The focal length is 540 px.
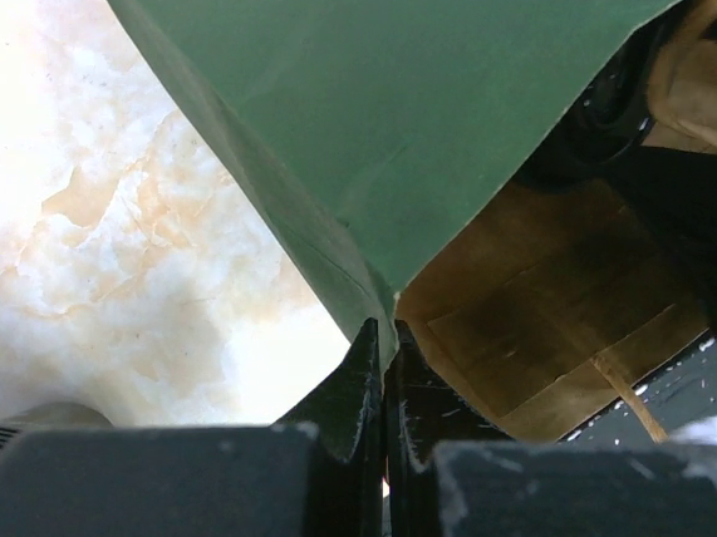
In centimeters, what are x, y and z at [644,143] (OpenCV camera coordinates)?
(10.1, -4.4, 18.5)

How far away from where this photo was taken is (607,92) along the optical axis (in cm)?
18.1

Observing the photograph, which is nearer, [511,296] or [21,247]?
[511,296]

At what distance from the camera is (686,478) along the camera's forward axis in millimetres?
31

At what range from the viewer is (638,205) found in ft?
0.59

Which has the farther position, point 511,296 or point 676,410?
point 676,410

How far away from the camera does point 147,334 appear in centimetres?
31.6

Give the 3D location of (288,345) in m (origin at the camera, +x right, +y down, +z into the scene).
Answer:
(-0.042, 0.046, 0.328)

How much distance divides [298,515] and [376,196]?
85 millimetres

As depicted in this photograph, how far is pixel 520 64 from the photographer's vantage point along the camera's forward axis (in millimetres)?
112

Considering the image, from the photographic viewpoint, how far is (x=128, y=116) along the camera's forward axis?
0.31 metres

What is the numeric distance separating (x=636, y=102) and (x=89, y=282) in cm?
28.6

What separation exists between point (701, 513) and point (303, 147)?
10.1cm

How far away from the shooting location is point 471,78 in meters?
0.11

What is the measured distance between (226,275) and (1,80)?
0.525 feet

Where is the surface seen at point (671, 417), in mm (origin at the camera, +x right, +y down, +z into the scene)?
(218, 104, 365)

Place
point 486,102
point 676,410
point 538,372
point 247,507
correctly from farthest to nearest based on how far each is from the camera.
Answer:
point 676,410 → point 538,372 → point 486,102 → point 247,507

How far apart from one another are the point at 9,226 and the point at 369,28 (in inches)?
10.57

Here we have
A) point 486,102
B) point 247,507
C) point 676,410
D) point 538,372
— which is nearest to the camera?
point 247,507

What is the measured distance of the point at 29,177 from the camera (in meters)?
0.31

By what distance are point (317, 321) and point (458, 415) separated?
25.1 cm

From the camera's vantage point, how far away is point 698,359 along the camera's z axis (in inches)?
14.46
